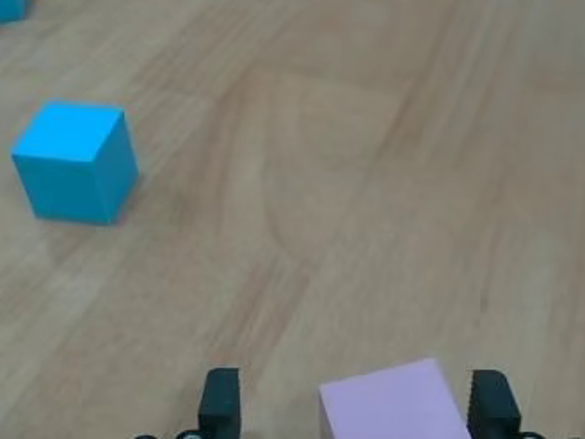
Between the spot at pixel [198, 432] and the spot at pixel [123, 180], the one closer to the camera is the spot at pixel [198, 432].
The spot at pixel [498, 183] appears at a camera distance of 10.3in.
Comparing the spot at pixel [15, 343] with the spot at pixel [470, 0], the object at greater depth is the spot at pixel [470, 0].
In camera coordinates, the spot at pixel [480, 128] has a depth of 11.3in.
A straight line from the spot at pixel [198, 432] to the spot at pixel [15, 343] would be 3.9in long.
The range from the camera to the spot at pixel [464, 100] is 11.9in.
